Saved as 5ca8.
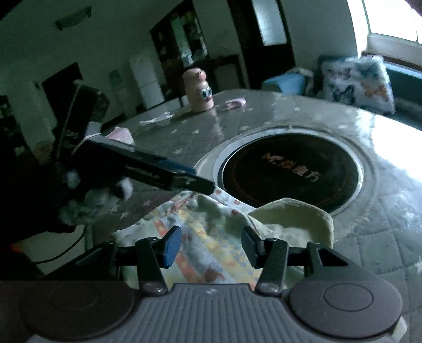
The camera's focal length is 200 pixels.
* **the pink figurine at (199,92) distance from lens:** 606 millimetres.
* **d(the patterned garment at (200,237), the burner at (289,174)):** 176 millimetres.
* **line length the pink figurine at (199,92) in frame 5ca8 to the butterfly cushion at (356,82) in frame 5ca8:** 1305 millimetres.
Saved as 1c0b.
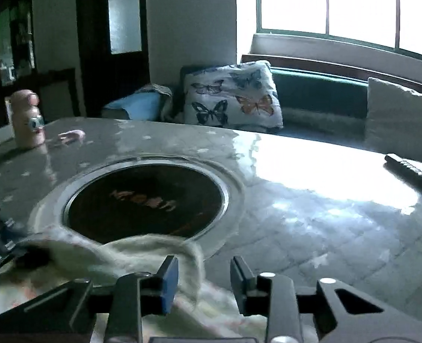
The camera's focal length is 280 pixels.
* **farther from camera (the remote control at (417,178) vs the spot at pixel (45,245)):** The remote control at (417,178).
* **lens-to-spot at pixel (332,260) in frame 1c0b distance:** 273 millimetres.
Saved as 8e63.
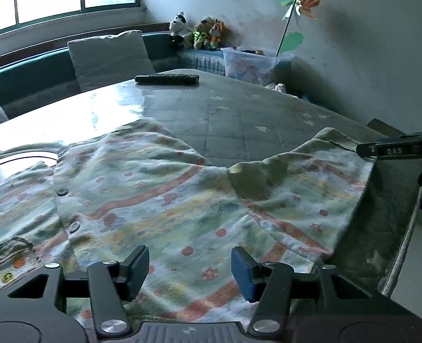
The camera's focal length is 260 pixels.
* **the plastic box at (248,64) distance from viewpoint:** 1557 millimetres.
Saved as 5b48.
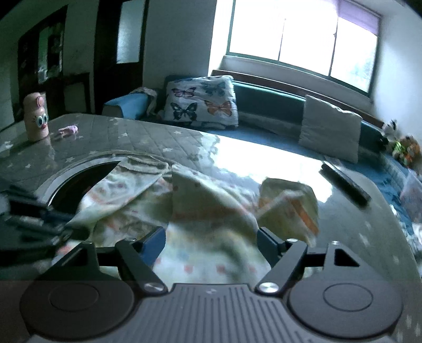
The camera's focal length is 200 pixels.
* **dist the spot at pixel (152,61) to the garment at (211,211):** 2126 millimetres.
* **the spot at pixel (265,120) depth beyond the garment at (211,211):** 1437 millimetres.
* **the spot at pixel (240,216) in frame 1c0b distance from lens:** 352 millimetres.
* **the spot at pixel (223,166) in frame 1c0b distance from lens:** 486 millimetres.
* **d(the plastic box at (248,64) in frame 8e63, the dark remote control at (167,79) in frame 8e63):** 1083 millimetres.
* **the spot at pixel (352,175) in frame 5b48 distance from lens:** 461 millimetres.
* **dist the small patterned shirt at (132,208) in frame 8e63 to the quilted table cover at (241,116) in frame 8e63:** 277 millimetres.
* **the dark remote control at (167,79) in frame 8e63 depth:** 633 millimetres.
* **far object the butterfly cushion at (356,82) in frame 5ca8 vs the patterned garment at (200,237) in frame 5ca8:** The butterfly cushion.
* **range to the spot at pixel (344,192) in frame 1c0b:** 403 millimetres.
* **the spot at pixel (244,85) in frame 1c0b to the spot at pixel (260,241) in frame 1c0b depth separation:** 1405 millimetres.
